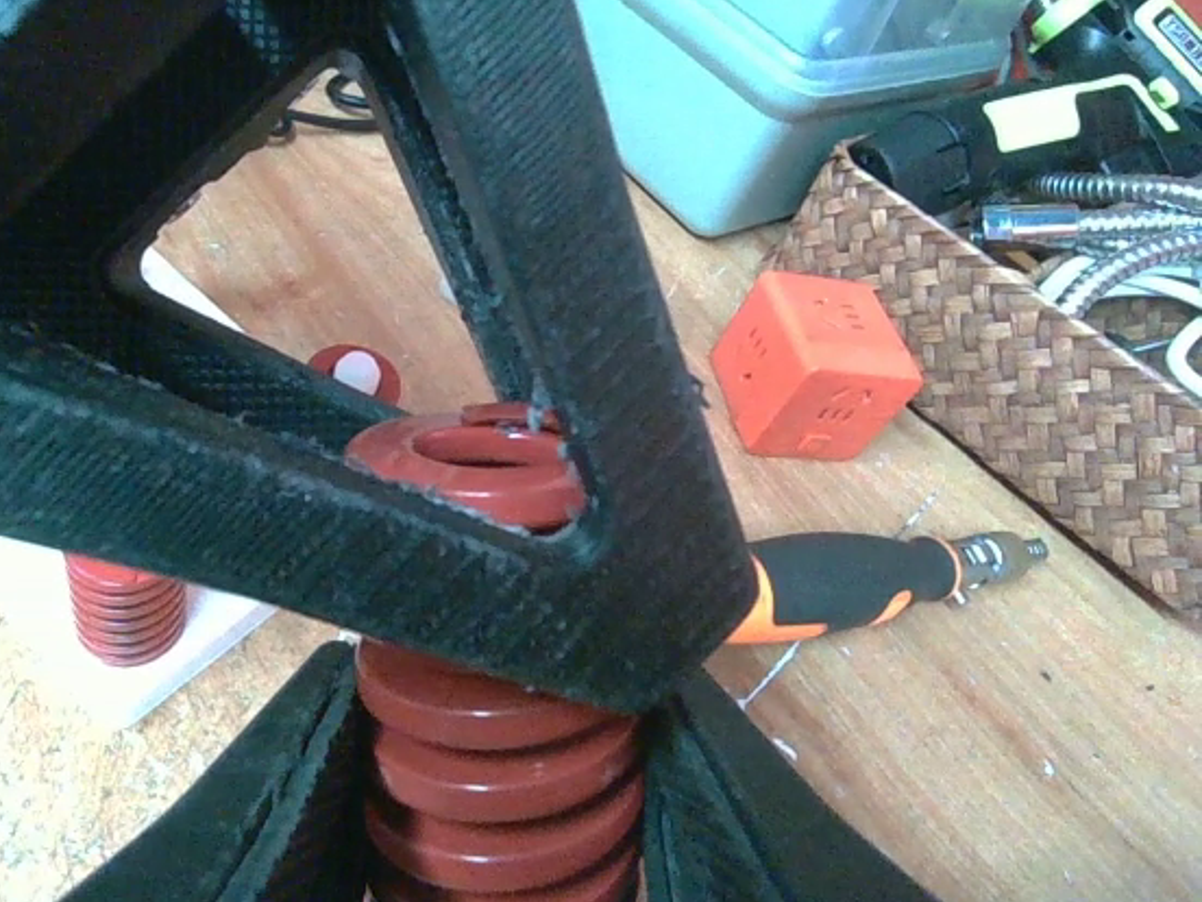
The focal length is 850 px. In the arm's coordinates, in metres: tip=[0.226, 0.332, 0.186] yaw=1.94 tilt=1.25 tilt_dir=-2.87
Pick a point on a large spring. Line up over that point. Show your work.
Large spring: at (508, 794)
Where the gripper would land: (506, 679)
Gap right in the picture ≈ -0.003 m
Gap up in the picture ≈ -0.016 m
Picture right, in the arm's axes = (cos(yaw), sin(yaw)) = (cos(1.94), sin(1.94)) = (-0.361, 0.933)
Picture up, in the arm's axes = (-sin(yaw), cos(yaw)) = (-0.933, -0.361)
Move = gap right × picture right + gap up × picture up = -0.003 × (-0.361, 0.933) + (-0.016) × (-0.933, -0.361) = (0.016, 0.003) m
Goal = tip + move = (0.226, 0.332) + (0.016, 0.003) = (0.242, 0.335) m
Length of the move = √(0.016² + 0.003²) = 0.016 m
Lined up to begin with (within 0.02 m)? 0.016 < 0.02, so yes
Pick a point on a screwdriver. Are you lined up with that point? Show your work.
Screwdriver: at (822, 582)
Where the gripper would land: (506, 679)
Gap right in the picture ≈ 0.153 m
Gap up in the picture ≈ 0.116 m
Picture right, in the arm's axes = (cos(yaw), sin(yaw)) = (cos(1.94), sin(1.94)) = (-0.361, 0.933)
Picture up, in the arm's axes = (-sin(yaw), cos(yaw)) = (-0.933, -0.361)
Move = gap right × picture right + gap up × picture up = 0.153 × (-0.361, 0.933) + 0.116 × (-0.933, -0.361) = (-0.163, 0.101) m
Goal = tip + move = (0.226, 0.332) + (-0.163, 0.101) = (0.063, 0.433) m
Length of the move = √((-0.163)² + 0.101²) = 0.192 m
Lined up (within 0.02 m)? 0.192 ≥ 0.02, so no
